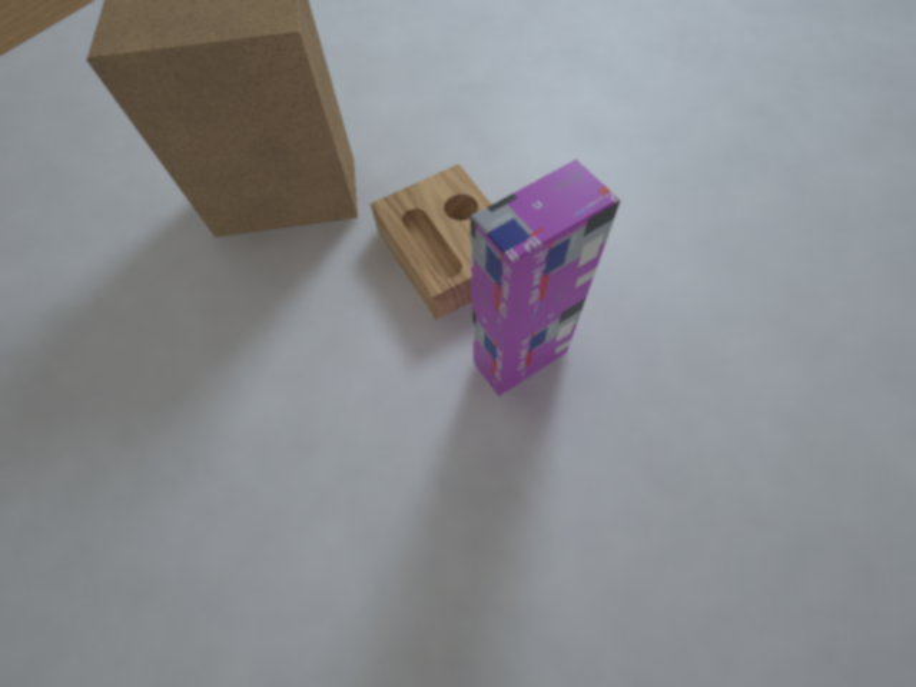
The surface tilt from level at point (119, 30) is 0 deg.
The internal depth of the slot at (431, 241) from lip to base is 1.0 centimetres.
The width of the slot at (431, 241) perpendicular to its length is 1.7 centimetres.
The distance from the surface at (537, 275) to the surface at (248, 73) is 19.3 centimetres.
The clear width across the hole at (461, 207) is 2.3 centimetres.
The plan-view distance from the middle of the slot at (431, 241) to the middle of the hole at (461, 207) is 3.5 centimetres.
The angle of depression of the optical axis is 63 deg.
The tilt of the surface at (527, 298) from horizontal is 90 deg.
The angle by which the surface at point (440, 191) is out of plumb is 90 deg.
